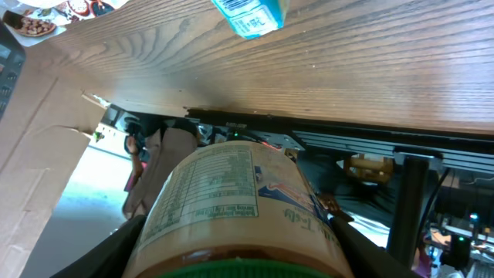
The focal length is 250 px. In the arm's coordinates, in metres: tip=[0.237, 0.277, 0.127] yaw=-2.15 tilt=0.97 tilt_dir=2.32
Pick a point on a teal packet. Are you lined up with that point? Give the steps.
Teal packet: at (255, 16)
Where the gripper would land if lowered vertically: (269, 155)
Gap right in the picture ≈ -0.025 m
Gap up in the picture ≈ 0.009 m
Picture right, in the arm's axes = (cos(yaw), sin(yaw)) = (cos(-2.15), sin(-2.15)) = (-0.547, -0.837)
Picture up, in the arm's axes = (-sin(yaw), cos(yaw)) = (0.837, -0.547)
Move = gap right × picture right + gap up × picture up = -0.025 × (-0.547, -0.837) + 0.009 × (0.837, -0.547) = (0.021, 0.016) m
Goal = tip + move = (0.237, 0.277) + (0.021, 0.016) = (0.258, 0.293) m
Distance to move = √(0.021² + 0.016²) = 0.026 m
Lined up (within 0.02 m)? 0.026 ≥ 0.02, so no
